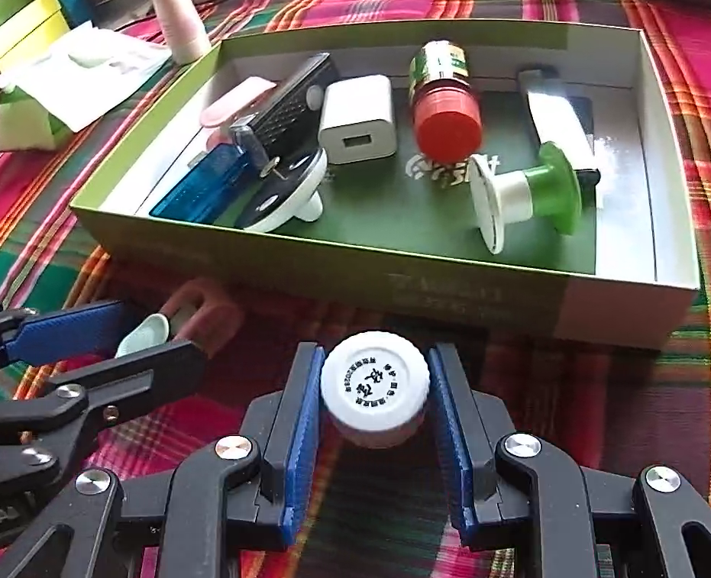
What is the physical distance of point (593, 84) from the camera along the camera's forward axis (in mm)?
198

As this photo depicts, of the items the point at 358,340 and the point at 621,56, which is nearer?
the point at 358,340

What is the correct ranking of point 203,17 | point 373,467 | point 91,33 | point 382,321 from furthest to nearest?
point 203,17 > point 91,33 > point 382,321 > point 373,467

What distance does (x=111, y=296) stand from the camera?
0.649 feet

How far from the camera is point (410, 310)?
0.491ft

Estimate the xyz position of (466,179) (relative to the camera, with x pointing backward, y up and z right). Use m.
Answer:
(-0.185, 0.044, 0.046)

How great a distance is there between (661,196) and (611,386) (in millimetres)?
73

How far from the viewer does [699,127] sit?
0.563 ft

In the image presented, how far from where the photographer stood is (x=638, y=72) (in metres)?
0.176

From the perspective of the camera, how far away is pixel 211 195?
0.656 ft

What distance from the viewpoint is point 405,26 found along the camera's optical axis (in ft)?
0.695

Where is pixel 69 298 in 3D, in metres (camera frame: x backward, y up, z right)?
(-0.206, -0.008, -0.143)

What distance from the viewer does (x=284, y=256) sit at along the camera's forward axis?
14.7 cm

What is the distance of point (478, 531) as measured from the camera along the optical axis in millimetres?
70

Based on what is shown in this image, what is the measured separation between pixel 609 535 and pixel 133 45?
45.0 cm

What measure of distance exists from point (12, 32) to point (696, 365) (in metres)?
0.722

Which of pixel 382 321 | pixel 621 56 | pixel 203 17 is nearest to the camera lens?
pixel 382 321

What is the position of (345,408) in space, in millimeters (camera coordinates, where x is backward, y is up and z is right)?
(-110, -29, -2)

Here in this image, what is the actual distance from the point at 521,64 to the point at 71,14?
0.655 m

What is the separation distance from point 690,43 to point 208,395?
330 mm

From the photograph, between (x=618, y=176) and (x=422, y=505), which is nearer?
(x=422, y=505)

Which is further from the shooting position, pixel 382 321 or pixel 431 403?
pixel 382 321

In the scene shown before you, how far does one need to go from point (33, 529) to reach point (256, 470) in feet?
0.141
